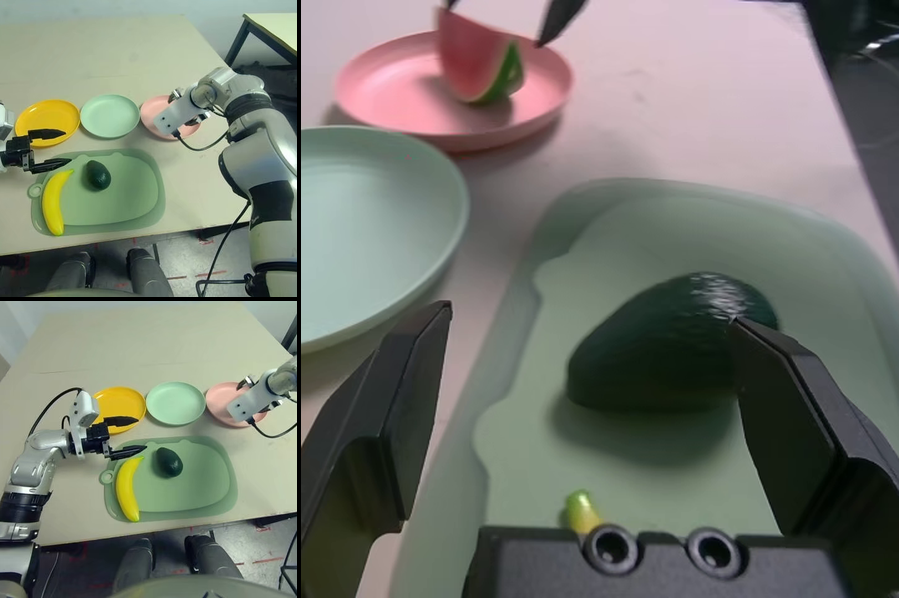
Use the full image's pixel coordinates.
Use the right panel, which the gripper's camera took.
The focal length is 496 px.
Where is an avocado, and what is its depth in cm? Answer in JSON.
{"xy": [673, 343], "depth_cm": 19.8}
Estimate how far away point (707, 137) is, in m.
0.405
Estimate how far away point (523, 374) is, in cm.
24.8
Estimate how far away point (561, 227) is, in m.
0.325
